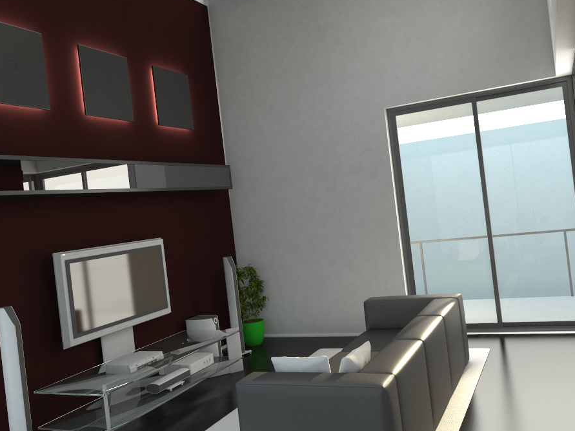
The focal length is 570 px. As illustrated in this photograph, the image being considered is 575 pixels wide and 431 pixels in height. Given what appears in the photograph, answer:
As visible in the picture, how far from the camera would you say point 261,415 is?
10.7 feet

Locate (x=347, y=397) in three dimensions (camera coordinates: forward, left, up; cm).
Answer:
(305, -32, -96)

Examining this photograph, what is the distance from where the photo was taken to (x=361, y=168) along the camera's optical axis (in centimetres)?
692

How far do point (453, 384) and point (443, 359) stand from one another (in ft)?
1.47

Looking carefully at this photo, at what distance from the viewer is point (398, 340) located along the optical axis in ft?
12.7

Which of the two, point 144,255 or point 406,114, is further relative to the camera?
point 406,114

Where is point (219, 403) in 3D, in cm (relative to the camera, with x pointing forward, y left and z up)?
(508, 60, -166)

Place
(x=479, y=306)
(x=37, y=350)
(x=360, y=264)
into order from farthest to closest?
(x=360, y=264) > (x=479, y=306) > (x=37, y=350)

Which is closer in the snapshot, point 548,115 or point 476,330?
point 548,115

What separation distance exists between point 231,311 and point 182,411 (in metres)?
1.86

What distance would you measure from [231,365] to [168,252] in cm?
143

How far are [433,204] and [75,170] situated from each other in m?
3.96

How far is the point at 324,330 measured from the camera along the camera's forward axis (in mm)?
7243

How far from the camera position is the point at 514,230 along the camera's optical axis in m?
6.35

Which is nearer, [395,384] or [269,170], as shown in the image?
[395,384]

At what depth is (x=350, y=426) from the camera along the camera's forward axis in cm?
304

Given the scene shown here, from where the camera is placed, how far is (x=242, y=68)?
24.7ft

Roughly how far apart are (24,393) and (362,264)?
4058 millimetres

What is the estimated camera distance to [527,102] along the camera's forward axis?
6214 mm

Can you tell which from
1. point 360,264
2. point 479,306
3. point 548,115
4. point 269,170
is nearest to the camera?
point 548,115

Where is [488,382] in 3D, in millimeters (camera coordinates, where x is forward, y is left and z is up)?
(4806, -1684, -1400)

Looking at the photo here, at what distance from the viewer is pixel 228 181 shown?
7.15 metres

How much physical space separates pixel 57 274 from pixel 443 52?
4.66 metres
